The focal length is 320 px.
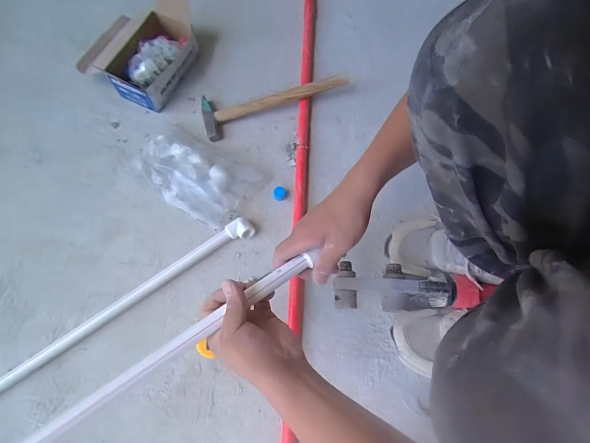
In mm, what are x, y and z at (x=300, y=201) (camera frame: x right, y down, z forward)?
(11, -38, 598)

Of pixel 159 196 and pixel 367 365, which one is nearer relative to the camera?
pixel 367 365

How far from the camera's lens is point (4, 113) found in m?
0.671

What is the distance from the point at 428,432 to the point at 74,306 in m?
0.624

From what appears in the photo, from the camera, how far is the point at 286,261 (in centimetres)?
40.4

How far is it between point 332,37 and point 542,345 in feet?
2.792

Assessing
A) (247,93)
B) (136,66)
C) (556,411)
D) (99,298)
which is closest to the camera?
(556,411)

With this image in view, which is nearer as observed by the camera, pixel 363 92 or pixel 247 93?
pixel 363 92

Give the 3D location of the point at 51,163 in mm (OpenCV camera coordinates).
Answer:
(-496, -118, 639)

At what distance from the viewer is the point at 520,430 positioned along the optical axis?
12.4 centimetres

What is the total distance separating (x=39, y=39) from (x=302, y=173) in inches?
27.58

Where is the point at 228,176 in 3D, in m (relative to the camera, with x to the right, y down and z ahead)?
(-0.130, -0.087, 0.614)

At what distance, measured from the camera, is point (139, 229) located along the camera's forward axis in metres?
0.602

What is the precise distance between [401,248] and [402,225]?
0.064 m

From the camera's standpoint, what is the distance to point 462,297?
1.625ft

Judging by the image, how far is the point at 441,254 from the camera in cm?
51.6

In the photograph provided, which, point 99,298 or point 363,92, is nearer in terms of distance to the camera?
point 99,298

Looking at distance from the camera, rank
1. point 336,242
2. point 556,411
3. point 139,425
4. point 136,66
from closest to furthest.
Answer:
point 556,411 < point 336,242 < point 139,425 < point 136,66

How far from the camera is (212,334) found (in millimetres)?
371

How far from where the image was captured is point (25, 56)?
71.8cm

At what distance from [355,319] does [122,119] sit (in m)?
0.625

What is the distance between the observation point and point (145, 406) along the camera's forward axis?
50.5cm

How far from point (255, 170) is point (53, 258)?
1.332ft
